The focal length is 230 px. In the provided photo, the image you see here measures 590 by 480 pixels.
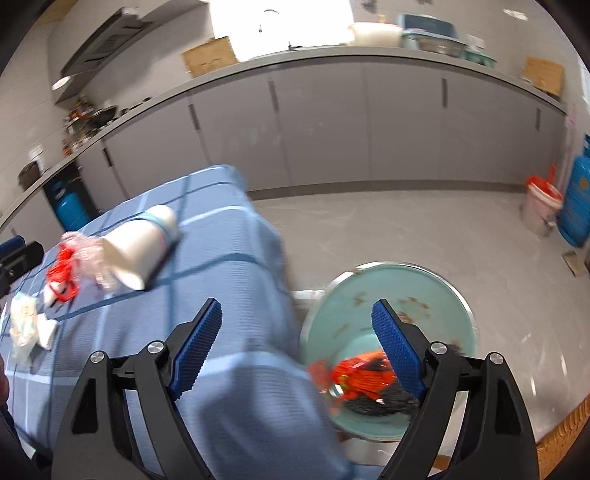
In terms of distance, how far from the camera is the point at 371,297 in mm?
329

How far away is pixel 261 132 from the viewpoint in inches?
40.02

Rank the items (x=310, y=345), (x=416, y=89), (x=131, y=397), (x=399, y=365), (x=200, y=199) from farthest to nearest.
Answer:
1. (x=416, y=89)
2. (x=200, y=199)
3. (x=310, y=345)
4. (x=131, y=397)
5. (x=399, y=365)

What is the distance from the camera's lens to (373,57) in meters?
0.705

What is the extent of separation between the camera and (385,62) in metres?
0.708

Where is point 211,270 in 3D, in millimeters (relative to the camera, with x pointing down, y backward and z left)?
(25, -204, 79)

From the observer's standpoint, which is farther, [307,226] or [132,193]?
[132,193]

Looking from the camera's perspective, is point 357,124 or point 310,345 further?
point 357,124

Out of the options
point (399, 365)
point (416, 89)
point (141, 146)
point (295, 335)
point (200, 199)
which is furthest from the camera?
point (141, 146)

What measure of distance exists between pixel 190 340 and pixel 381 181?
3.997 ft

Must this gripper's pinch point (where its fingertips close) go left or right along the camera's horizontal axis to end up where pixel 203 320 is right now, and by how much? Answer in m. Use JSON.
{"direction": "left", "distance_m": 0.042}

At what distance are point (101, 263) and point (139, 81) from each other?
6.636 feet

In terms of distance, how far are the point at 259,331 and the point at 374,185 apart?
1154 mm

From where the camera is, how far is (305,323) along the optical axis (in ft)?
0.837

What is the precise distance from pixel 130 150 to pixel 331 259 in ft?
4.543

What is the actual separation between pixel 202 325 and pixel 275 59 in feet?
3.509

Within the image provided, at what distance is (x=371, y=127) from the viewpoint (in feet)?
3.087

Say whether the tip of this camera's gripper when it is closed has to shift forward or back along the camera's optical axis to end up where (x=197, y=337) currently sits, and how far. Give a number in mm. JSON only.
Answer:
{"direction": "back", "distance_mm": 46}

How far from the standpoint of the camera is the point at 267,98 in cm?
89.6

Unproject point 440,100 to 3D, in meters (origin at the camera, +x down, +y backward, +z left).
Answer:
(-0.680, -0.770, -0.695)

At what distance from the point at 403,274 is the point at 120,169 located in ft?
5.673

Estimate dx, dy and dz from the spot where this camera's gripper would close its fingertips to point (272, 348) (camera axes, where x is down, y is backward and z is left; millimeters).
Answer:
(40, -23, 18)

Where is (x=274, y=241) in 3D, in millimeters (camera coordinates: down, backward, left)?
(-2, -312, 28)

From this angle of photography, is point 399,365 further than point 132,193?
No

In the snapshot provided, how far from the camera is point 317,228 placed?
1.038 meters

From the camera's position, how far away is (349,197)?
118.2 cm

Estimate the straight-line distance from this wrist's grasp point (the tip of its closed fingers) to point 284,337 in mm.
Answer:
77
